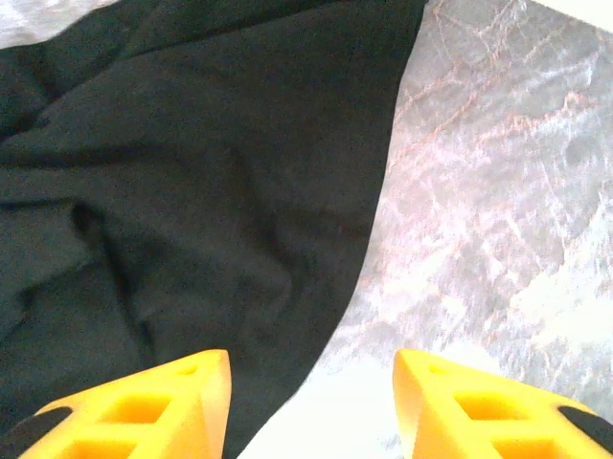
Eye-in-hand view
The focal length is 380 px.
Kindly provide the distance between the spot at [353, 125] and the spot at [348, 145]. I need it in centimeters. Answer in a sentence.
The actual distance between the spot at [353, 125] and the spot at [348, 145] is close to 1 centimeter.
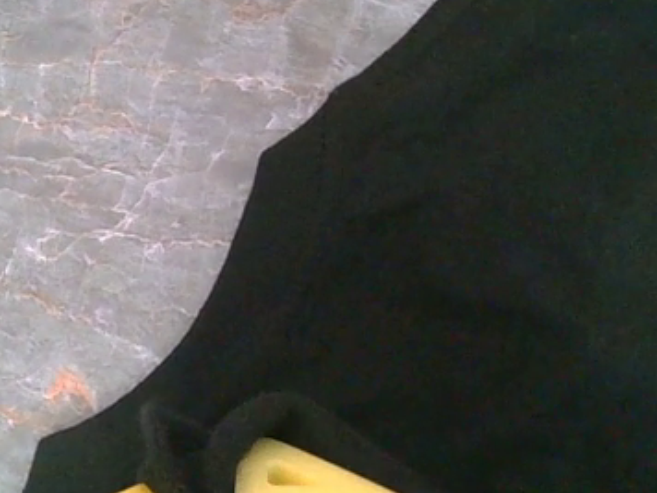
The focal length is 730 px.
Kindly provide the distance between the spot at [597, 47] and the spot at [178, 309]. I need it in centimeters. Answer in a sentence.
The actual distance between the spot at [597, 47] and the spot at [178, 309] is close to 16 centimeters.
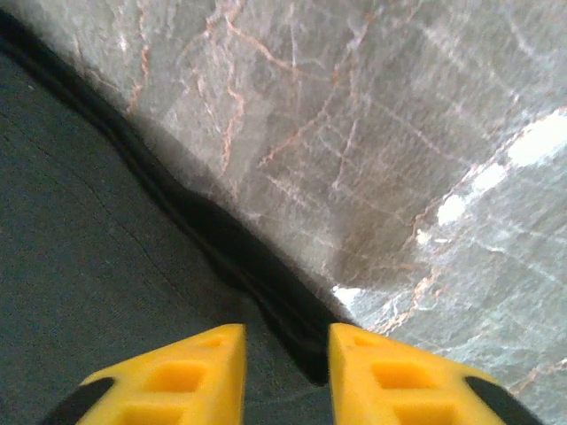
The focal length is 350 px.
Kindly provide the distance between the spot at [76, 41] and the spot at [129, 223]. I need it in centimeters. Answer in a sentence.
The actual distance between the spot at [76, 41] and the spot at [129, 223] is close to 5 centimeters.
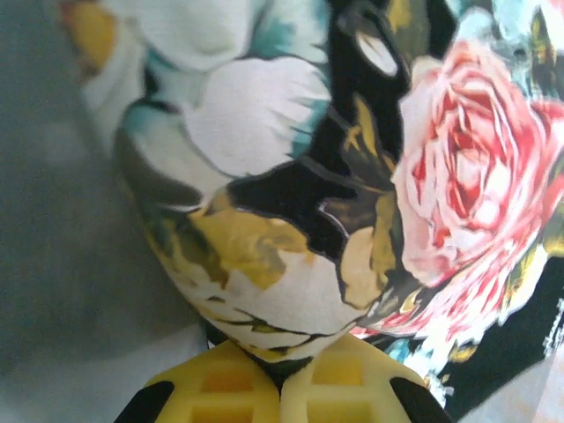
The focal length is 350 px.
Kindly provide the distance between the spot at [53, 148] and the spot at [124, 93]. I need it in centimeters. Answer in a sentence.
The actual distance between the spot at [53, 148] and the spot at [124, 93] is close to 3 centimeters.
